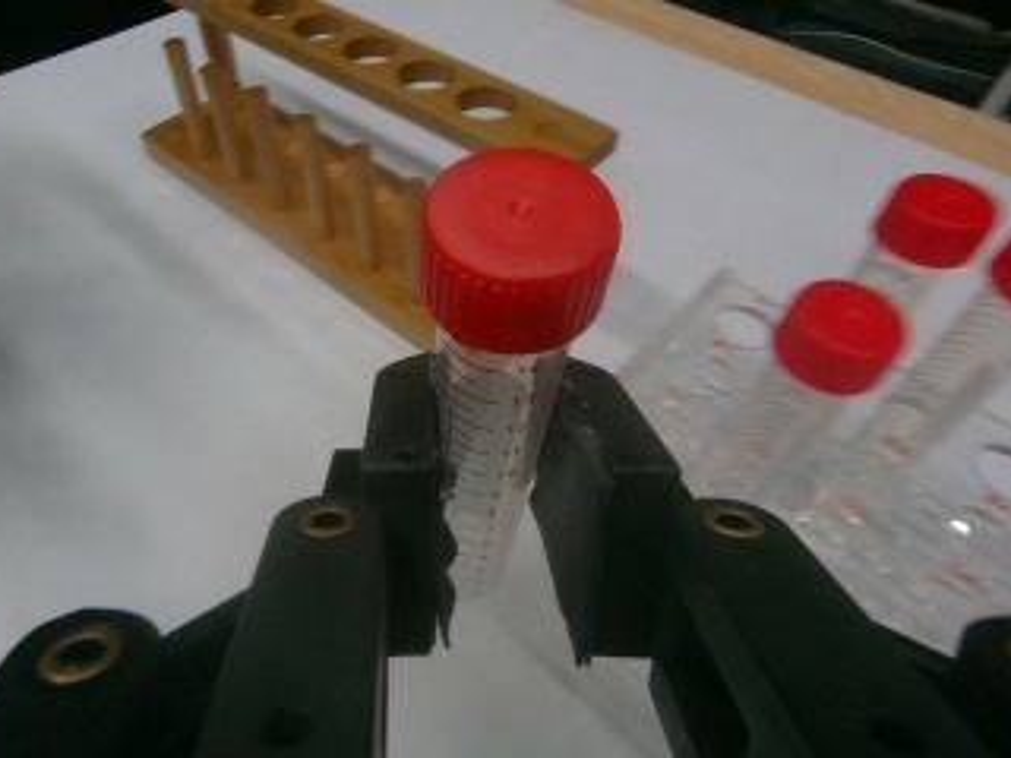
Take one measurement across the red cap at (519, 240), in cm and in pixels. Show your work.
Physical size ≈ 2.0 cm
Edges: (519, 150), (519, 352)
Size in pixels = 352 - 150 = 202 px
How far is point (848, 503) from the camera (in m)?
0.165
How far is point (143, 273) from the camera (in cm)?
32.1
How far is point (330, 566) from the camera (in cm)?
6.4
